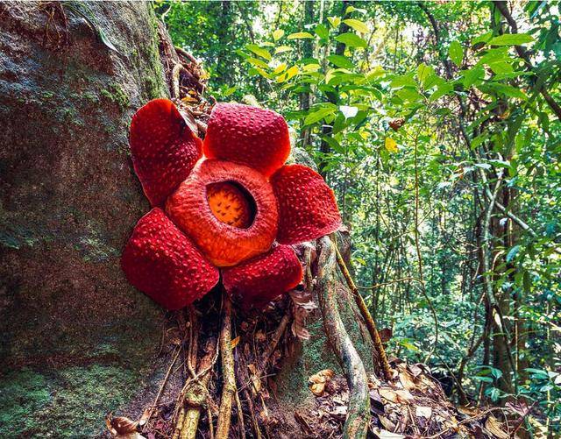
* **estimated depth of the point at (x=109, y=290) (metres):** 1.25
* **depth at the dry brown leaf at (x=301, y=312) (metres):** 1.51
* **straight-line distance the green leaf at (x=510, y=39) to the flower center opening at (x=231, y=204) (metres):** 0.95
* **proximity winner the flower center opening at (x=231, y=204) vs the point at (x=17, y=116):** point at (x=17, y=116)
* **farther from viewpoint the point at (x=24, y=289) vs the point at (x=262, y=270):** point at (x=262, y=270)
